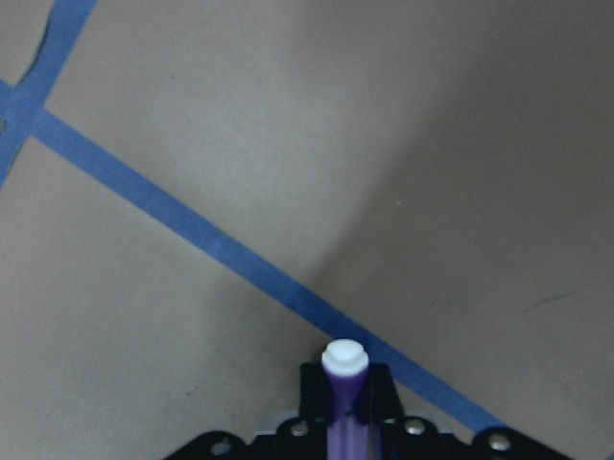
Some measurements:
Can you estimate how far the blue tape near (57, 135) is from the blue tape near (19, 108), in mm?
About 13 millimetres, straight-line.
